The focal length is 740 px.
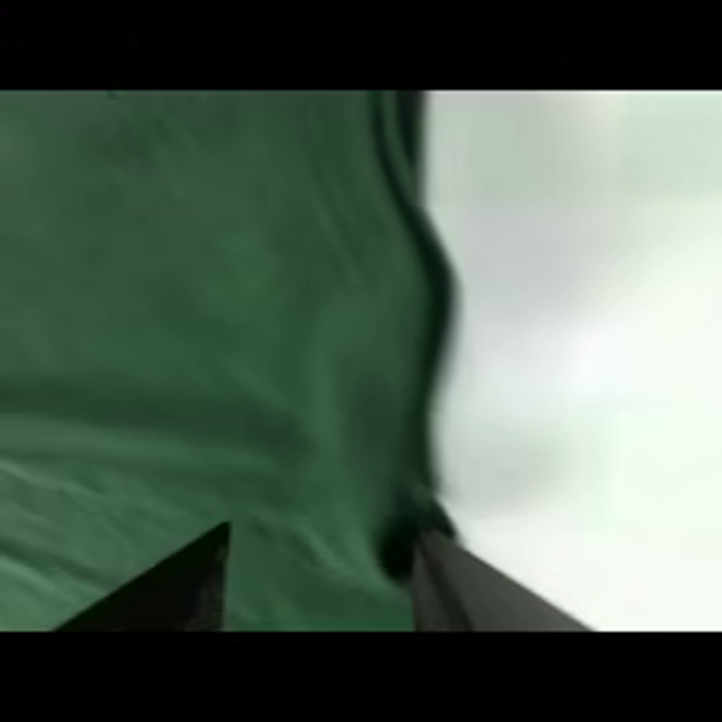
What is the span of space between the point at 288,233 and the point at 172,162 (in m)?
0.035

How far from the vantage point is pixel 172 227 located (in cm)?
19.9

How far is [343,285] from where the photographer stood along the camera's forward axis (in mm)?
185

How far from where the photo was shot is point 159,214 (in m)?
0.199

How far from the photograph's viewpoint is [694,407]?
16.1 centimetres

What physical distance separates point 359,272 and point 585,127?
60 millimetres

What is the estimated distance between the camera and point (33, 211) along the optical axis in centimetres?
21.9

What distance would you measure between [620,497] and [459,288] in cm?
6.6

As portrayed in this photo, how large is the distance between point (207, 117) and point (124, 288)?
6.3cm

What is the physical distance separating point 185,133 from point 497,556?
0.141 meters

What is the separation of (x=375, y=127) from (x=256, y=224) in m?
0.041

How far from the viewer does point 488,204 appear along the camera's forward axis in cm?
15.7

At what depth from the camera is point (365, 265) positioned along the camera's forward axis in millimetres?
179

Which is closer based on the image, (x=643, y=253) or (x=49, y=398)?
(x=643, y=253)

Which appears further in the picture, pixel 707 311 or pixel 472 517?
pixel 472 517

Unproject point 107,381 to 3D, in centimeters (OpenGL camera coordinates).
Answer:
(-6.9, 0.6, -24.7)

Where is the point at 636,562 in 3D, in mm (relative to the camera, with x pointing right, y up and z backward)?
(83, -41, -190)

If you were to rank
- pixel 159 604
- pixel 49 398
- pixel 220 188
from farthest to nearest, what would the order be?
pixel 49 398
pixel 220 188
pixel 159 604

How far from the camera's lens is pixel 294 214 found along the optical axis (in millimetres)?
180

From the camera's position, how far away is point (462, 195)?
159 mm

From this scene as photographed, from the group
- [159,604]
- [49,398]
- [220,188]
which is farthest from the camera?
[49,398]

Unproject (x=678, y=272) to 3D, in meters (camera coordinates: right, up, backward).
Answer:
(0.073, 0.026, -0.147)

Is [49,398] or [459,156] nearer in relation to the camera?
[459,156]
